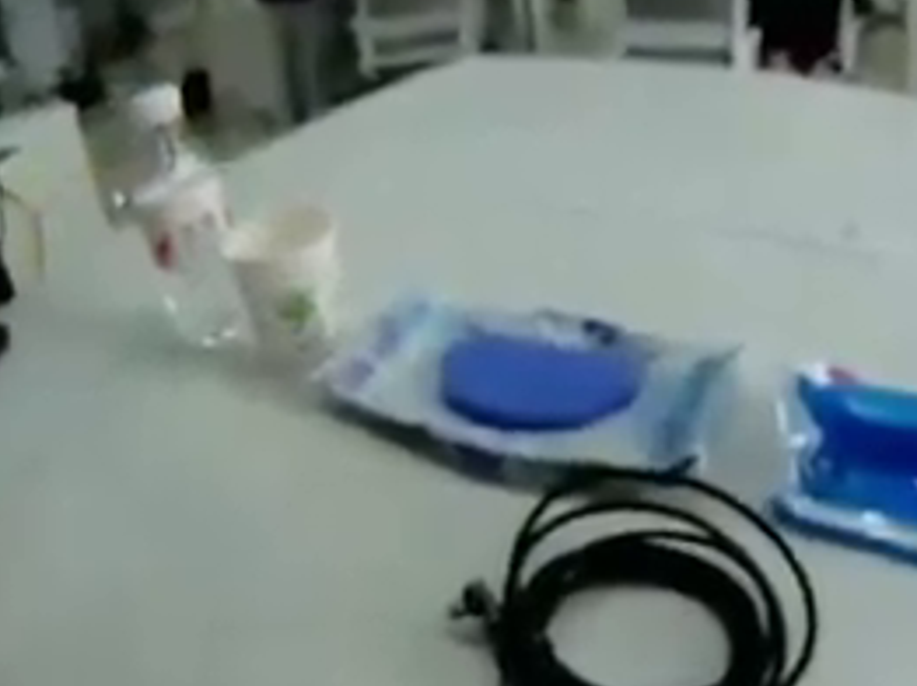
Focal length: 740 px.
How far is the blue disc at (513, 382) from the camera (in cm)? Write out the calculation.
Actual size ≈ 10.2 cm
Edge pixels: (444, 374), (635, 398)
Apparent size = √((635 − 444)² + (398 − 374)²) = 193 px
Depth = focal length × actual size / apparent size = 740 × 10.2 / 193 = 39.1 cm
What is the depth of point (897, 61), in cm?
251.9
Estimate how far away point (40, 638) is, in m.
0.282
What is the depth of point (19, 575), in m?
0.313
